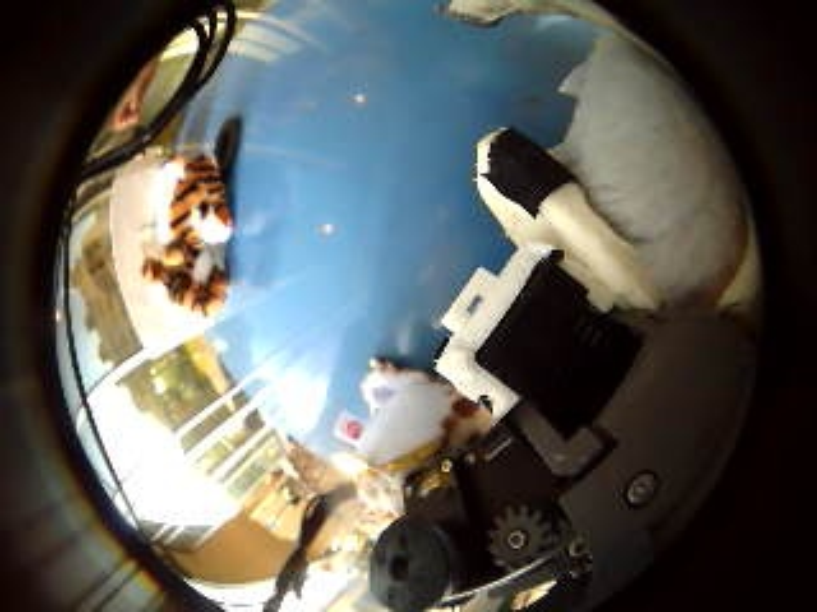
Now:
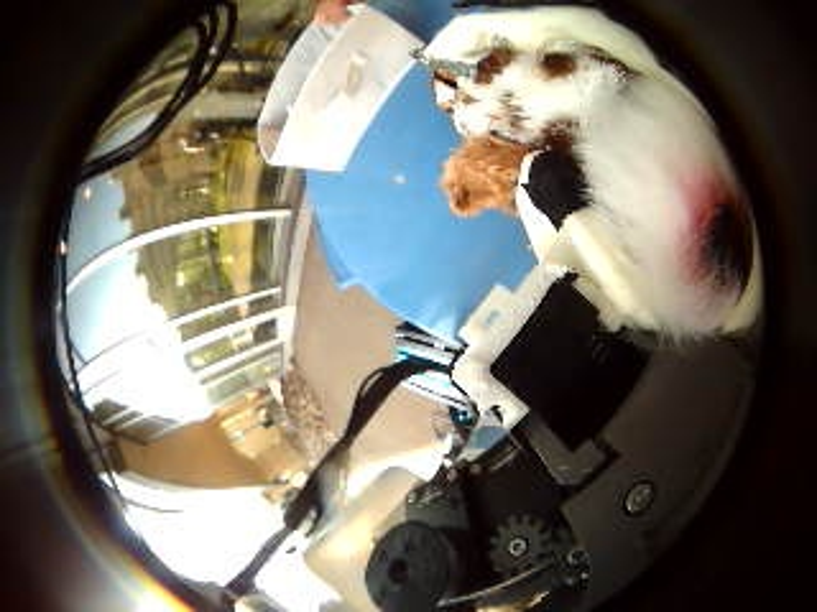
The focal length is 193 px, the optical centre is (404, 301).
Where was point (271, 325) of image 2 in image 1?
[257, 412]
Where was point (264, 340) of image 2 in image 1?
[258, 428]
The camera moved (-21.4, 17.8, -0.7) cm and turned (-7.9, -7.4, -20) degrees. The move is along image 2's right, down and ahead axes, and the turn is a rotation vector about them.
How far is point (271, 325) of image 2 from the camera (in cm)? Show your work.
Same point in image 1: (257, 412)
Lens distortion: too large to triangulate
Depth by eye: about 268.0 cm
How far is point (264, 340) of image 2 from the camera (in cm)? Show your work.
Same point in image 1: (258, 428)
Lens distortion: too large to triangulate
Depth by eye: about 278.6 cm
